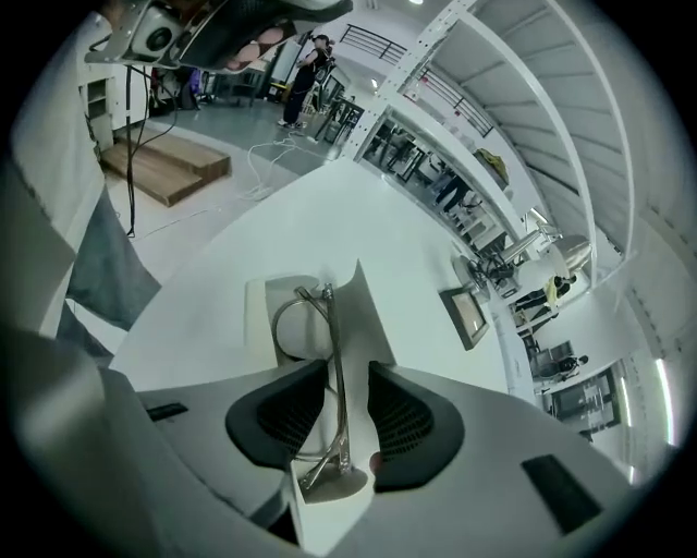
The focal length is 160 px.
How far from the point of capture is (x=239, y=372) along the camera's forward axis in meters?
0.104

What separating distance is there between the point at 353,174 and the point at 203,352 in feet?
1.606

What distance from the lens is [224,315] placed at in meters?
0.120

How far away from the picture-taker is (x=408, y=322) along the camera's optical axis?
20.8 centimetres

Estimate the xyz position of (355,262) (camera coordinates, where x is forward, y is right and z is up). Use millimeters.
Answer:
(225, 10, 22)

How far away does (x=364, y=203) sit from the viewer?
343mm

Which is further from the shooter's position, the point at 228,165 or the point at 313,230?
the point at 228,165

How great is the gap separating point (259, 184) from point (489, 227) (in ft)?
13.435

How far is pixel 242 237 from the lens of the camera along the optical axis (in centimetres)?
16.5

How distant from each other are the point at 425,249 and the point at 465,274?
12.8 cm

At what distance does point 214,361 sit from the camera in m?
0.099

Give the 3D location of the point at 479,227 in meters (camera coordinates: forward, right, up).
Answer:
(2.911, 2.826, 1.099)

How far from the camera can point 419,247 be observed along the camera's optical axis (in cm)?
35.0

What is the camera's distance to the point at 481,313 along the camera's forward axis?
0.314m

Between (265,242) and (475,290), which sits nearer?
(265,242)

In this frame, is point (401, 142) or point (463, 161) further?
point (401, 142)

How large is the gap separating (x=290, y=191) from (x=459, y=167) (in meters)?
0.749

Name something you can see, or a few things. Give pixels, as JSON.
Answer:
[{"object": "thin metal-framed glasses", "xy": [321, 326]}, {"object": "case", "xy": [258, 319]}]
